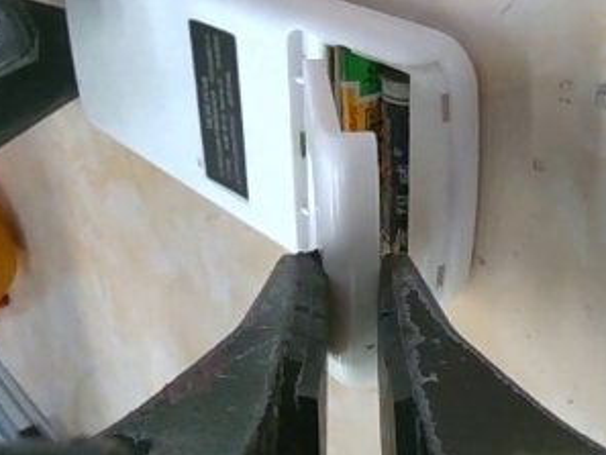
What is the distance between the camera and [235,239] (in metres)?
0.244

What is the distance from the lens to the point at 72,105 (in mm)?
317

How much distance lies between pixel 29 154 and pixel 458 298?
0.841ft

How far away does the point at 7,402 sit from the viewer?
0.575 m

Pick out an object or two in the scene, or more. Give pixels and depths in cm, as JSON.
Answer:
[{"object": "remote", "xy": [166, 74], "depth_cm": 20.3}, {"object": "thin cover", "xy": [329, 176], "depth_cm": 13.5}]

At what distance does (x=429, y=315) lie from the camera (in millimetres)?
113

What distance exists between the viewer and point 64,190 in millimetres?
355

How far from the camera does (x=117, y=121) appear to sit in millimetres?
232

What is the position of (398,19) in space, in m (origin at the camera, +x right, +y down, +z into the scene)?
(0.017, -0.036, 0.151)

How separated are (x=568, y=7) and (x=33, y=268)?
13.76 inches

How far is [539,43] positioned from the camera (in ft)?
0.439

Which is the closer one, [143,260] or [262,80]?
[262,80]

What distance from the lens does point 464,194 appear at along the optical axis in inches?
6.01

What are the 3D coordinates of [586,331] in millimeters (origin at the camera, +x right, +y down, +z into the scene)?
(48, 17, 146)

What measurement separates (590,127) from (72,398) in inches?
14.46

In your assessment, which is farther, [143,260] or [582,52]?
[143,260]

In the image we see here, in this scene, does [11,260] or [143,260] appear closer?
[143,260]

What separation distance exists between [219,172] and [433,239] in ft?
0.197
